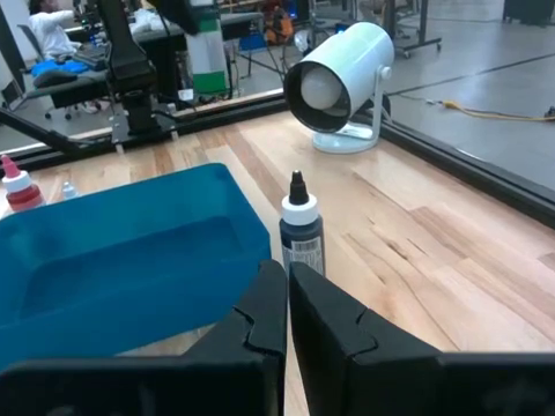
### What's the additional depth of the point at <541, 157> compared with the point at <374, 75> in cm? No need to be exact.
about 175 centimetres

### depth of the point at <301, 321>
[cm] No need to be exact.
about 9 centimetres

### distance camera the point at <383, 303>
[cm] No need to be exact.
about 32 centimetres

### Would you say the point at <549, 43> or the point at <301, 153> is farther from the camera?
the point at <549, 43>

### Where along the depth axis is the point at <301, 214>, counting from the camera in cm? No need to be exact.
about 28 centimetres

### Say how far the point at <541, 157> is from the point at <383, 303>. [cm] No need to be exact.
about 247 centimetres

